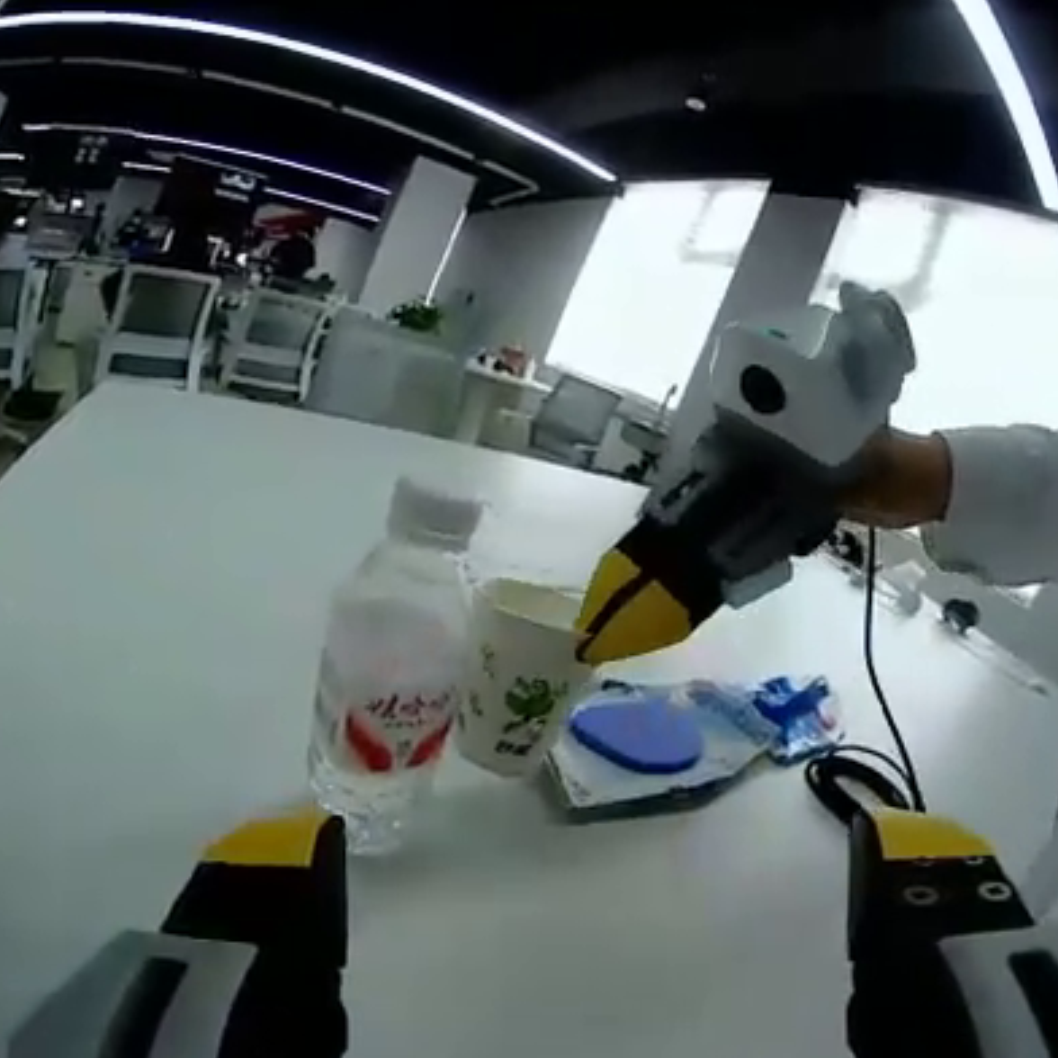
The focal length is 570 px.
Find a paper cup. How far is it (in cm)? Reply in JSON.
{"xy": [519, 678], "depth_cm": 24.3}
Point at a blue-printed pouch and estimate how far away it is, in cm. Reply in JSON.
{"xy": [649, 738], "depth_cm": 39.7}
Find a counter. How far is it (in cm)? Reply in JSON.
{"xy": [122, 576], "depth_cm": 31.4}
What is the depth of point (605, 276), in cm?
422.9
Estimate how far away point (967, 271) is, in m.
2.14
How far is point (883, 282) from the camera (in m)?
2.51
